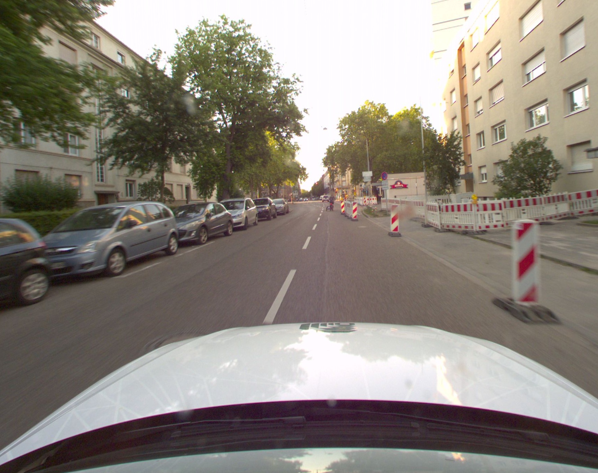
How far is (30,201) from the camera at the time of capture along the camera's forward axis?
16.5 m

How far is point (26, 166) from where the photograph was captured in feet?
68.4

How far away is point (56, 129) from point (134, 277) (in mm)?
6733

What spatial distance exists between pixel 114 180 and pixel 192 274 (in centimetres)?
2641

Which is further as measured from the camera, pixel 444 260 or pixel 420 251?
pixel 420 251

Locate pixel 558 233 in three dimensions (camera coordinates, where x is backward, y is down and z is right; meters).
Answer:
(-9.50, -0.08, 7.69)

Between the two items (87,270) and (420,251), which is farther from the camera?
(420,251)

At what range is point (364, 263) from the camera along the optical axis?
7.61 meters

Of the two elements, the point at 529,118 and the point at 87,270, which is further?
the point at 529,118

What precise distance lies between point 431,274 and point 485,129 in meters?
23.9

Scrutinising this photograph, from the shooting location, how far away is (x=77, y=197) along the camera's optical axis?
723 inches

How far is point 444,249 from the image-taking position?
904 cm

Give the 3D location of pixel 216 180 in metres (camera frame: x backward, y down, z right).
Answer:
(-32.69, -5.33, -7.82)

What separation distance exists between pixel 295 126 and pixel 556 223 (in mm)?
21572

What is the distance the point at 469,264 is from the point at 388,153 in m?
49.7

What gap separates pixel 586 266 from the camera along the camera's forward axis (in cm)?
592

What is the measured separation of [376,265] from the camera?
295 inches

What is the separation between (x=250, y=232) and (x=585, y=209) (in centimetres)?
1408

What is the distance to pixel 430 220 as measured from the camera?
14.6 m

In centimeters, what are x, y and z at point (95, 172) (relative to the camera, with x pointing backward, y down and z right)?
(-2703, -500, -1573)

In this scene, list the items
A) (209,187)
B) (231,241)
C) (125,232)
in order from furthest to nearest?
(209,187) → (231,241) → (125,232)

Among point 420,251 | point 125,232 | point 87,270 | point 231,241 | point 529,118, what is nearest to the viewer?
point 87,270

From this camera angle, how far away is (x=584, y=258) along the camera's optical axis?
6349mm
